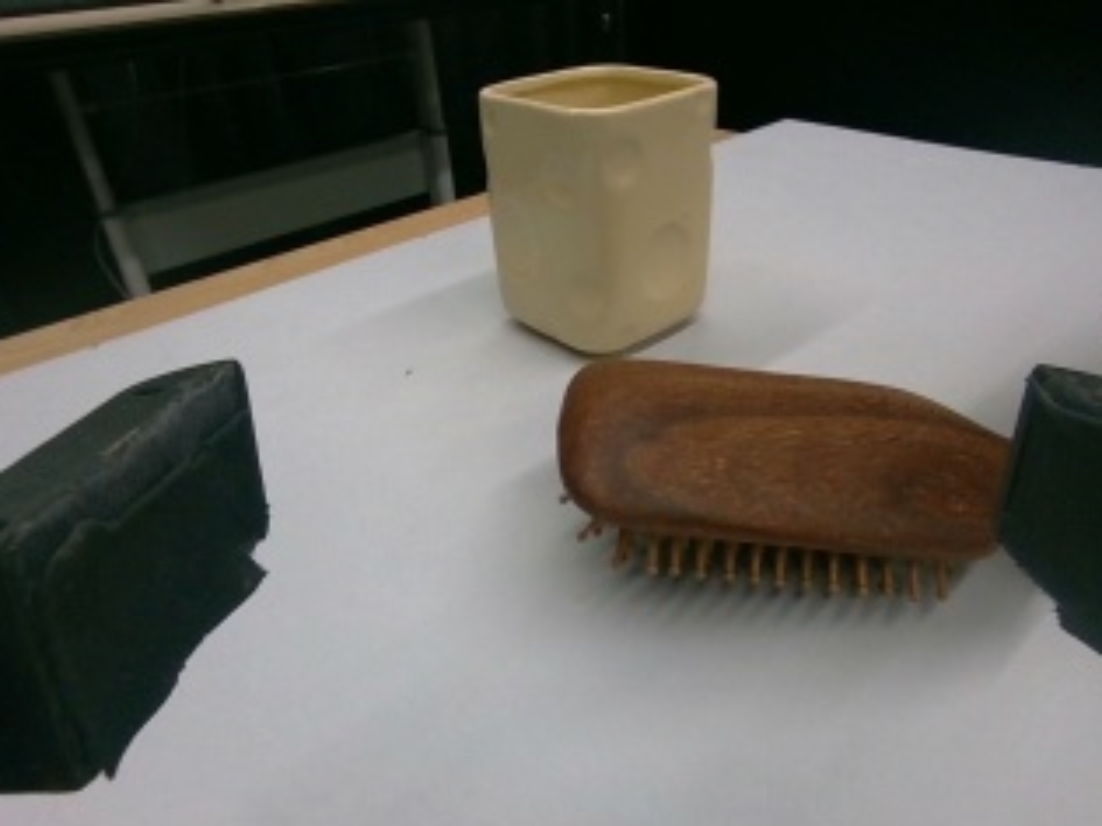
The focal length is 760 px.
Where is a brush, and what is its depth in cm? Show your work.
Location: (781, 460)
Endpoints: (767, 581), (790, 376)
Apparent size = √((790 − 767)² + (581 − 376)²) = 206 px
Actual size ≈ 6.3 cm
Depth = focal length × actual size ÷ apparent size = 760 × 6.3 ÷ 206 = 23.2 cm
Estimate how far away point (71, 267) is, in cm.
143.3
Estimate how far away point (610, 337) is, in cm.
33.4
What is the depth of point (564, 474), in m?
0.220
